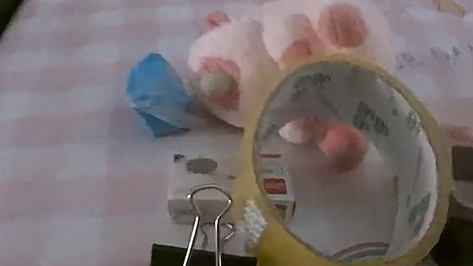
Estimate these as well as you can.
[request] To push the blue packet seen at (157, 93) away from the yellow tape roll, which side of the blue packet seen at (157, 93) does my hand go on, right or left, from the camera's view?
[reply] right
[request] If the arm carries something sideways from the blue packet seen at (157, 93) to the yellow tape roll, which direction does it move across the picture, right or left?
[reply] right
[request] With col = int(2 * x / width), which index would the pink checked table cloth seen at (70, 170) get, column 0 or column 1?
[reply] column 0
